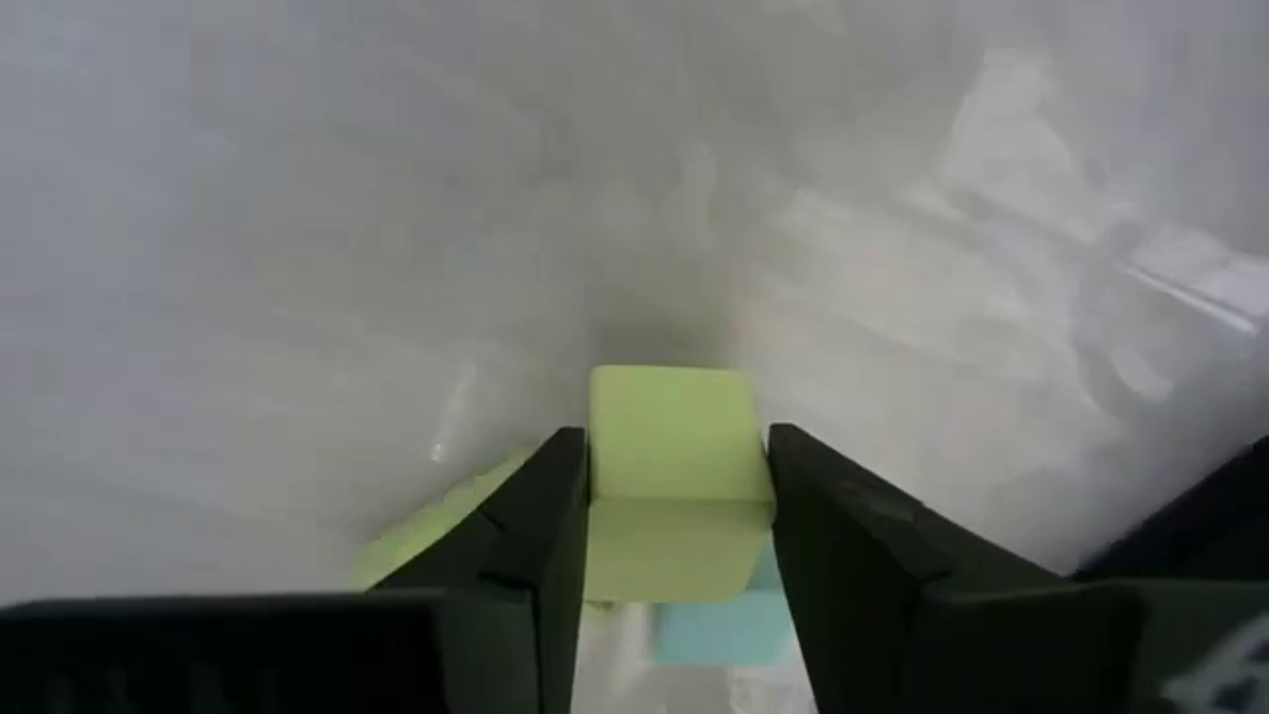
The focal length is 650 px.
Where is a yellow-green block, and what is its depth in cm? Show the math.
Location: (677, 441)
Edge pixels: (676, 602), (682, 368)
Size in the image = √((682 - 676)² + (602 - 368)²) = 234 px
Actual size ≈ 4.1 cm
Depth = focal length · actual size / size in the image = 650 · 4.1 / 234 = 11.4 cm
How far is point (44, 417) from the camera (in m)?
0.14
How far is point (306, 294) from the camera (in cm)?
12.5
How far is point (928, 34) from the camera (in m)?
0.10
